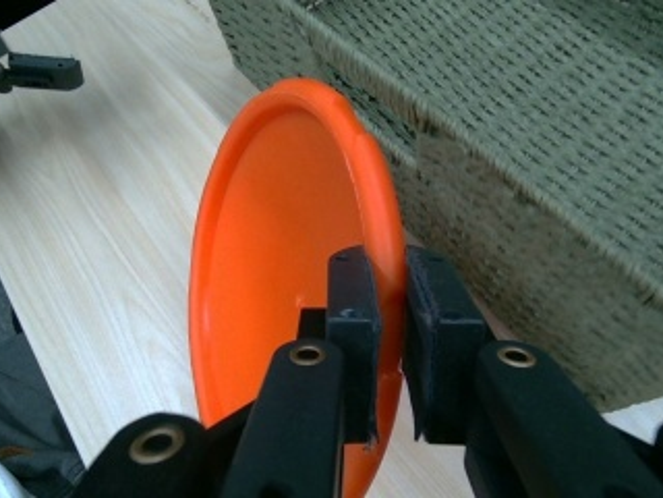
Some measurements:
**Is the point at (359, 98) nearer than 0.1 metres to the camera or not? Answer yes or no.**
no

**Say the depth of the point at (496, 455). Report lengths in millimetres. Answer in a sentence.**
The point at (496, 455) has a depth from the camera of 68 millimetres.

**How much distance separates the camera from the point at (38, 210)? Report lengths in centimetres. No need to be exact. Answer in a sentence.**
The point at (38, 210) is at a depth of 37 centimetres.

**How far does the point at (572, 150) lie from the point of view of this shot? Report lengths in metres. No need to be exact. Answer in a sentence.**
Relative to the camera, the point at (572, 150) sits at a depth of 0.31 metres.

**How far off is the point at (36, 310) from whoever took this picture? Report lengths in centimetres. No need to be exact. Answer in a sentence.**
Looking through the camera, the point at (36, 310) is about 33 centimetres away.

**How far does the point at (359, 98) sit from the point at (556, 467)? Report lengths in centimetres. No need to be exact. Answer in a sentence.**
Going straight from the point at (556, 467) to the point at (359, 98) covers 24 centimetres.

